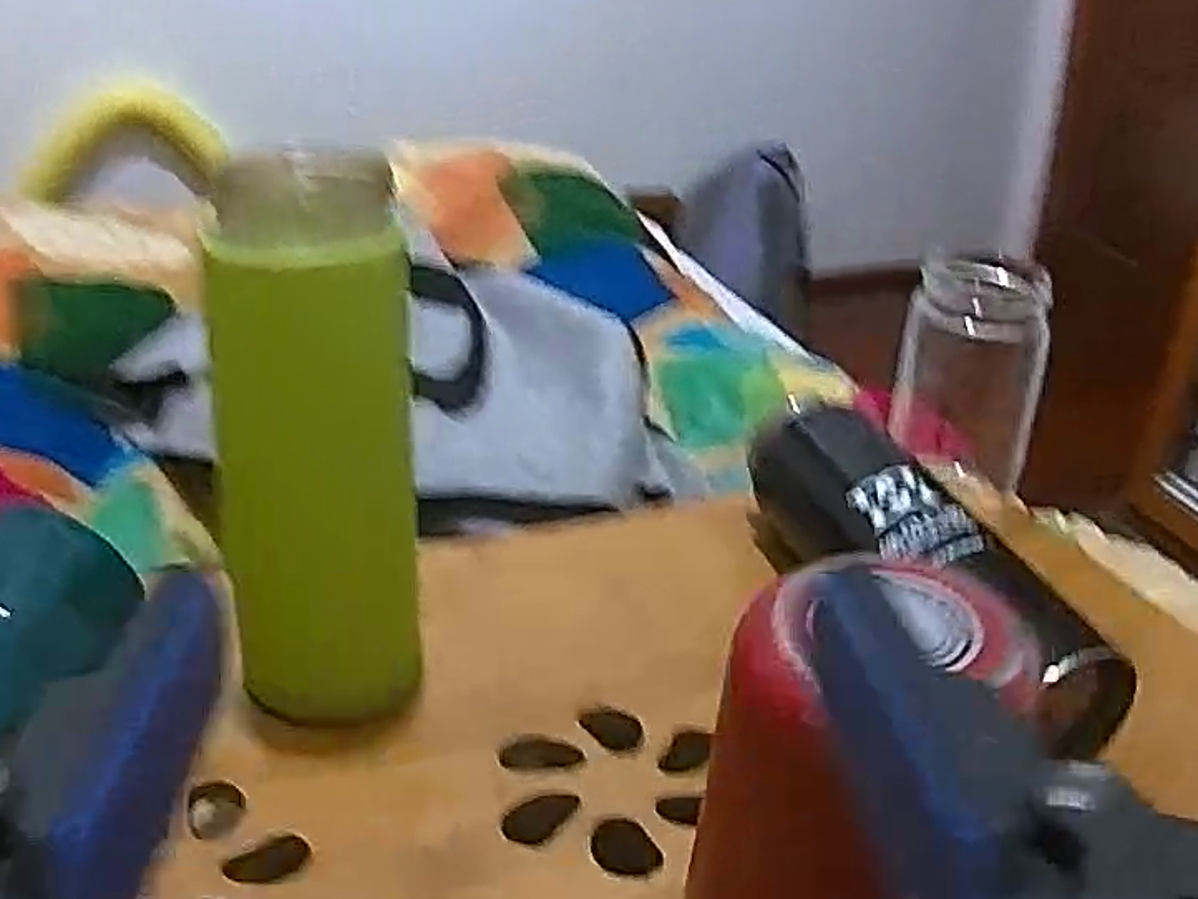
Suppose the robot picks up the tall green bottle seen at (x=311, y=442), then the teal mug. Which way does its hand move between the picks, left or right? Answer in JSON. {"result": "left"}
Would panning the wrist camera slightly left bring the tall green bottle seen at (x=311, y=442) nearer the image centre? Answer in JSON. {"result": "yes"}
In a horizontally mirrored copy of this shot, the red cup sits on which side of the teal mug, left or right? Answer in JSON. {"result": "left"}
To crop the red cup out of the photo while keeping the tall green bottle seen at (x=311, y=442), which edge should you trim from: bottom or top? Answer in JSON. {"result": "bottom"}
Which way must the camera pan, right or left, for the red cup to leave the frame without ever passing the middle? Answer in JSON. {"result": "left"}
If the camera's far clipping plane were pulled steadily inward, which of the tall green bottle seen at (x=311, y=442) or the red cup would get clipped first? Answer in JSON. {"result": "the tall green bottle"}
